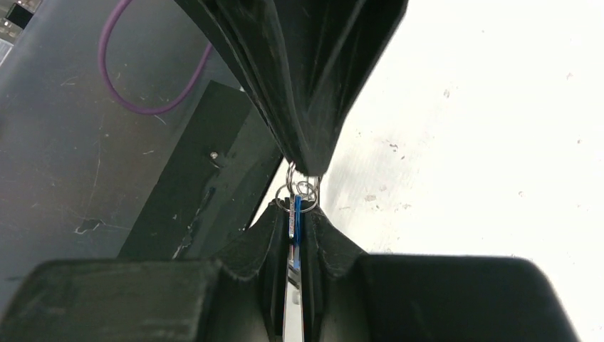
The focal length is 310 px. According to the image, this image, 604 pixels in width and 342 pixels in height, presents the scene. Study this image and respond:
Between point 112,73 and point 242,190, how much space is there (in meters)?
0.28

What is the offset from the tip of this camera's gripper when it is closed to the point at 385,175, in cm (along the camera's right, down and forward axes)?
(9.5, -1.3, 18.2)

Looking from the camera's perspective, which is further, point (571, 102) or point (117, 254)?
point (117, 254)

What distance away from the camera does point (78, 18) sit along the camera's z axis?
0.49m

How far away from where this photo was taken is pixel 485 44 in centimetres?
34.3

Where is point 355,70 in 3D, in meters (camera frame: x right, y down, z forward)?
(0.022, -0.040, 0.124)

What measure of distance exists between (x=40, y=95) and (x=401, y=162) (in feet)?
1.75

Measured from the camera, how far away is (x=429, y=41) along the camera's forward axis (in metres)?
0.36

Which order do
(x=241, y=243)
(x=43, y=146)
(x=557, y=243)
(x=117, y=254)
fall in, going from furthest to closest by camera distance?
1. (x=43, y=146)
2. (x=117, y=254)
3. (x=557, y=243)
4. (x=241, y=243)

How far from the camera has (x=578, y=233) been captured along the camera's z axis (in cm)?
28.2

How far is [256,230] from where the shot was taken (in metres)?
0.10

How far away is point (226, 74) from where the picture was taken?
1.320 feet

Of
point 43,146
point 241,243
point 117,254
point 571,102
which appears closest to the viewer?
point 241,243

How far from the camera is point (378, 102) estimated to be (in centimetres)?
35.3

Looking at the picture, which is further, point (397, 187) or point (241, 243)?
point (397, 187)

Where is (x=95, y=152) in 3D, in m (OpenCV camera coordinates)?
(-0.279, -0.024, 0.418)

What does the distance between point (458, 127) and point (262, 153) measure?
0.22 m

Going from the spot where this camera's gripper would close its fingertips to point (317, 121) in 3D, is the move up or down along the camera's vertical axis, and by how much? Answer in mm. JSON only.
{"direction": "up", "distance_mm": 37}

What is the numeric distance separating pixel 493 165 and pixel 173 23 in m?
0.45

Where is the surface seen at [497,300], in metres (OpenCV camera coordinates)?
(0.020, 0.013, 0.031)

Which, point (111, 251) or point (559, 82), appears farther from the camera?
point (111, 251)

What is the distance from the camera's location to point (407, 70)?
35.4cm

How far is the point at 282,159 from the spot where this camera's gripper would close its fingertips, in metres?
0.21

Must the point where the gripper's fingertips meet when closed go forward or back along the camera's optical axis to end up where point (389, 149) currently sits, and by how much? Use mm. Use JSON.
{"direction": "forward", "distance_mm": 188}

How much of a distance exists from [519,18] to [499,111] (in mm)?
115

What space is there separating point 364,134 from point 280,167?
10.2cm

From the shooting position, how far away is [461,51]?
346 millimetres
